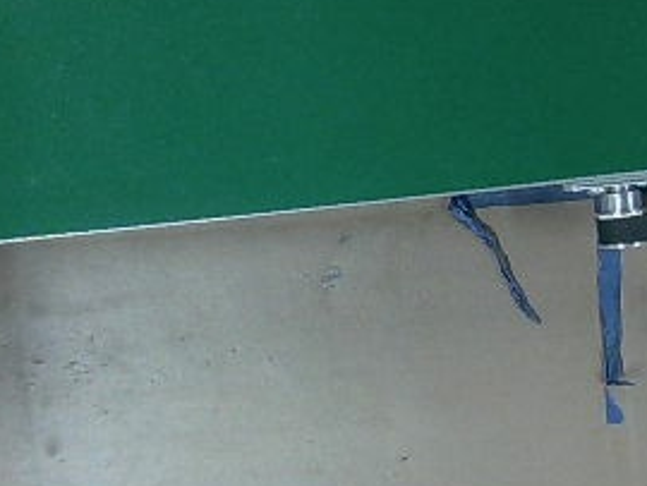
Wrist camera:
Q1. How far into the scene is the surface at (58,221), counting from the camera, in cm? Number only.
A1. 41.6

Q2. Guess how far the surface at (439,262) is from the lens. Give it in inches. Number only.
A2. 18.5

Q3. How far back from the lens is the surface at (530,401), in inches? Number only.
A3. 18.4

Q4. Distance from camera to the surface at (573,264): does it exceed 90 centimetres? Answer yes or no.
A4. no

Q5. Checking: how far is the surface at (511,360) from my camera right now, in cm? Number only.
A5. 46.8

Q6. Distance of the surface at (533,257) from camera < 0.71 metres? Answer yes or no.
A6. yes

